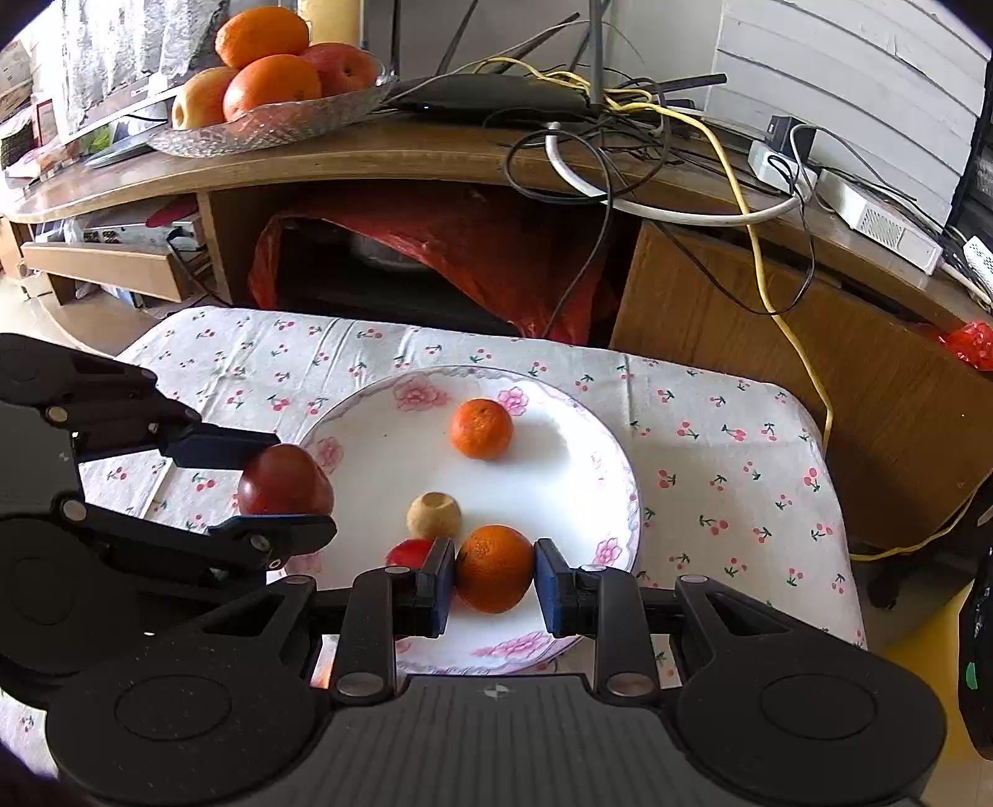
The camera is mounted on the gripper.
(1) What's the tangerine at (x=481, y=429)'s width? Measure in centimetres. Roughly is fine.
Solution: About 3 centimetres, judging by the image.
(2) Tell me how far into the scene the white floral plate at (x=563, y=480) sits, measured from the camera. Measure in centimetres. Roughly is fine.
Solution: Looks like 25 centimetres.
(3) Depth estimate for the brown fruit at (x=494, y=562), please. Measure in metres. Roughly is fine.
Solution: It's roughly 0.13 metres from the lens.
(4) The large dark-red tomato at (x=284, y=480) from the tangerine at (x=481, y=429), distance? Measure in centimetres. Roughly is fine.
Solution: Around 11 centimetres, point to point.
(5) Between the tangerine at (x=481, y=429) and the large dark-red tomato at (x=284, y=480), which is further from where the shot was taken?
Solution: The tangerine is the more distant one.
